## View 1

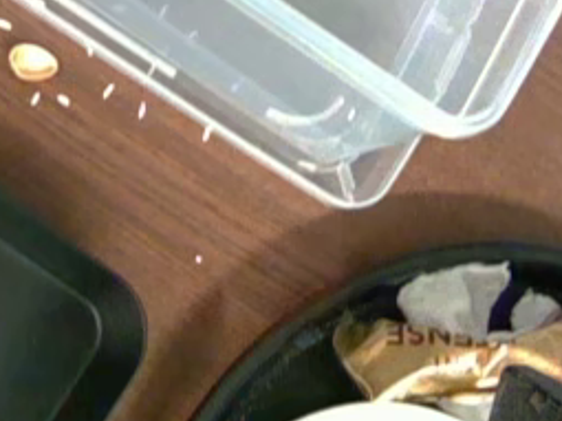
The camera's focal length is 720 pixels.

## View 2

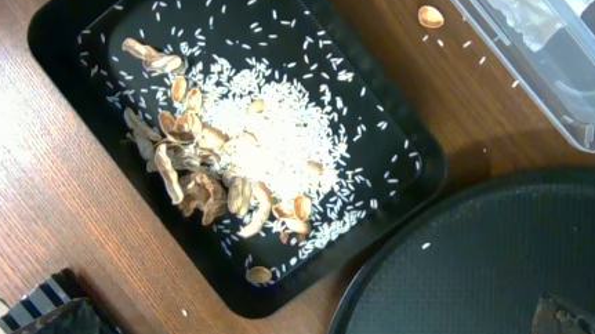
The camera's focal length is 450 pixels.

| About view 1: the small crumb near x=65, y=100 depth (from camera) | 295 mm |
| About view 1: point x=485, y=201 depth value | 370 mm |
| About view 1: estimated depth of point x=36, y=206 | 284 mm |
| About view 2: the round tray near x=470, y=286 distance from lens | 347 mm |
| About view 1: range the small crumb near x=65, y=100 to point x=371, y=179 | 144 mm |
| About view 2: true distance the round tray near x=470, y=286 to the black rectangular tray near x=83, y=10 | 365 mm |
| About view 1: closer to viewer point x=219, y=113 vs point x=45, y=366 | Point x=45, y=366 |
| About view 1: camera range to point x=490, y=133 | 378 mm |
